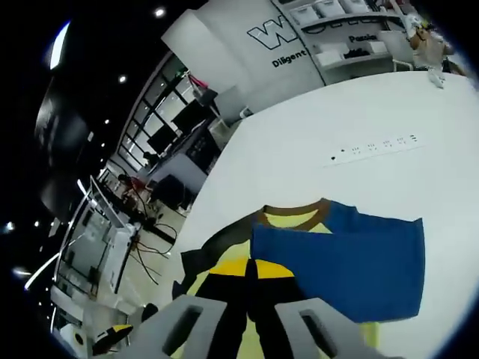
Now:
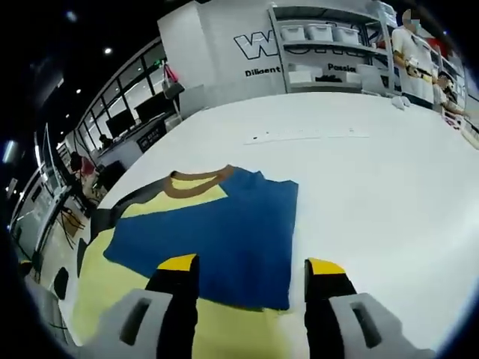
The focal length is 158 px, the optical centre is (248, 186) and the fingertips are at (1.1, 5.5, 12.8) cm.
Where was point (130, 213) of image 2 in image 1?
[231, 255]
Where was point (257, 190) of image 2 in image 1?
[366, 229]
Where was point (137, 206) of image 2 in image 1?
[236, 247]
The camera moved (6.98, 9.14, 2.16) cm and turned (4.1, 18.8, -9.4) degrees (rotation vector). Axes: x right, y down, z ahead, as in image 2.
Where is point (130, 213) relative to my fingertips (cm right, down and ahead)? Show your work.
In image 1: (231, 255)
Lens distortion: noticeable, but triangulation still works here
With the camera's turn undone = (231, 255) rotated by (-4.1, -18.8, 9.4) degrees = (159, 269)
Parallax in y = 269 - 213 = 56 px
Pixels from centre = 269 - 186 = 83 px
Depth = (focal length · move down - pixels from centre · move ahead) / parallax = (158 · 9.14 - 83 · 2.16) / 56 = (1444.12 - 179.28) / 56 = 1264.84 / 56 = 22.6 cm
Right of the camera ≈ -21.5 cm
Down from the camera ≈ 4.8 cm
From the fingertips = (right, down, depth) - fingertips = (-21.5, 4.8, 22.6) - (1.1, 5.5, 12.8) = (-22.6, -0.7, 9.8) cm
Between the fingers? no
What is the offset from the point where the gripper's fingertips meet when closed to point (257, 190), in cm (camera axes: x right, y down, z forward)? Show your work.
In image 1: (366, 229)
Lens distortion: too large to triangulate
Depth by eye ≈ 20.5 cm
Right of the camera = (x - centre x) · depth / focal length = (257 - 248) · 20.5 / 158 = 1.2 cm
Down from the camera = (y - centre y) · depth / focal length = (190 - 186) · 20.5 / 158 = 0.5 cm
From the fingertips = (right, down, depth) - fingertips = (1.2, 0.5, 20.5) - (1.1, 5.5, 12.8) = (0.1, -5.0, 7.7) cm
Between the fingers? no
